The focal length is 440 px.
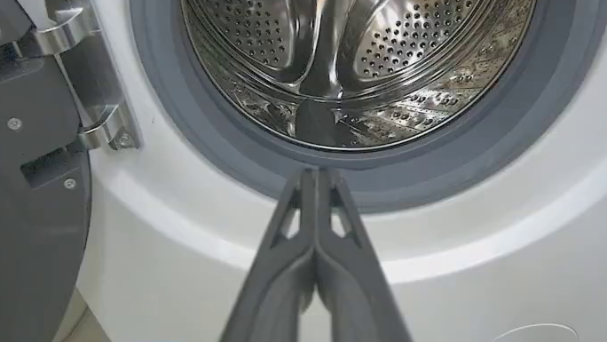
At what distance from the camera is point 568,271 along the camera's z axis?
1.411 feet

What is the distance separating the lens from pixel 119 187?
0.388 metres

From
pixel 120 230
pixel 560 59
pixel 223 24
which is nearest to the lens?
pixel 560 59

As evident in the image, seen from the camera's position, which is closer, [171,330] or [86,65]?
[86,65]

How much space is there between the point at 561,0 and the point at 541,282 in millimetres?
281

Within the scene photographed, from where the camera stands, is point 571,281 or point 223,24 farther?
point 223,24

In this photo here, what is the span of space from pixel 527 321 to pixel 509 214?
15.6 centimetres

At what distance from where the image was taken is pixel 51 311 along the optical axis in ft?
1.132

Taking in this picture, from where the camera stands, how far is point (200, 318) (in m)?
0.492

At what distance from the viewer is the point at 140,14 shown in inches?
12.03

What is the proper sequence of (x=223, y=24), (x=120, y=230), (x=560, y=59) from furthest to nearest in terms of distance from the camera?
(x=223, y=24) > (x=120, y=230) > (x=560, y=59)

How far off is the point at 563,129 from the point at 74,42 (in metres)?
0.380

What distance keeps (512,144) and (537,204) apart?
0.270 feet

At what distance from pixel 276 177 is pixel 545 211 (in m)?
0.254

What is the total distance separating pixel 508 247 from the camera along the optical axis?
0.415 m

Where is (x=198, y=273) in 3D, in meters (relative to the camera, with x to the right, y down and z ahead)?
(-0.105, 0.101, 0.443)

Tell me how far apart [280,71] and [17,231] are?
0.511m

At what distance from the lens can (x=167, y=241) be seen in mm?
416

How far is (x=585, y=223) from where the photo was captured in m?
0.388

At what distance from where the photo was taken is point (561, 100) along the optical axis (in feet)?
1.095

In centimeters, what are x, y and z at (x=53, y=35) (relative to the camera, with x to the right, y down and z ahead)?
(-16.0, -8.7, 28.1)

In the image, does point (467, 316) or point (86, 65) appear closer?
point (86, 65)

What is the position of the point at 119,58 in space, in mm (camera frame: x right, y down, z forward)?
(-138, -84, 328)
